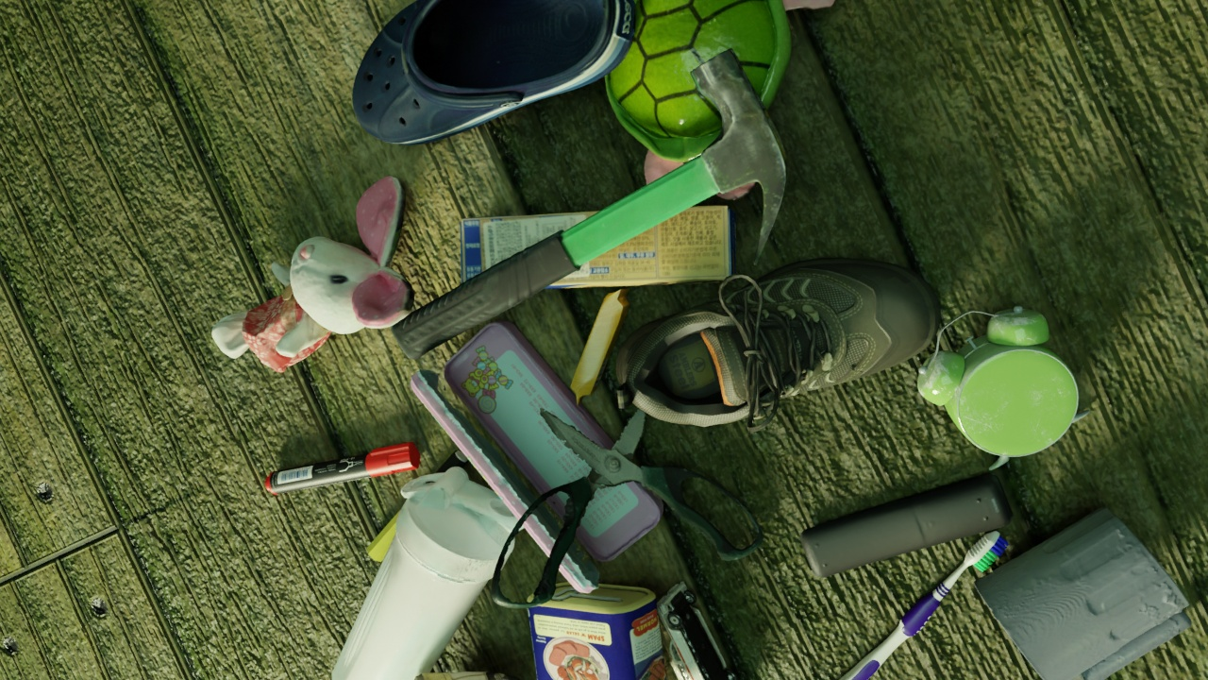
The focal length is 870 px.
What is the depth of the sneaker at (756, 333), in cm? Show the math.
Edges: (619, 401), (911, 272)
Actual size across the view ≈ 21.9 cm
Size in the image = √((911 − 619)² + (401 − 272)²) = 319 px
Depth = focal length × actual size ÷ size in the image = 870 × 21.9 ÷ 319 = 59.7 cm
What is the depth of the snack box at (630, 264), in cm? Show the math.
Edges: (459, 258), (733, 245)
Actual size across the view ≈ 20.9 cm
Size in the image = √((733 − 459)² + (258 − 245)²) = 274 px
Depth = focal length × actual size ÷ size in the image = 870 × 20.9 ÷ 274 = 66.4 cm
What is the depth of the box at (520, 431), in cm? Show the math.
Edges: (459, 348), (624, 551)
Actual size across the view ≈ 20.3 cm
Size in the image = √((624 − 459)² + (551 − 348)²) = 262 px
Depth = focal length × actual size ÷ size in the image = 870 × 20.3 ÷ 262 = 67.4 cm
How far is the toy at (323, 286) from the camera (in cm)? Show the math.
Edges: (213, 340), (402, 189)
Actual size across the view ≈ 19.5 cm
Size in the image = √((402 − 213)² + (340 − 189)²) = 242 px
Depth = focal length × actual size ÷ size in the image = 870 × 19.5 ÷ 242 = 70.1 cm
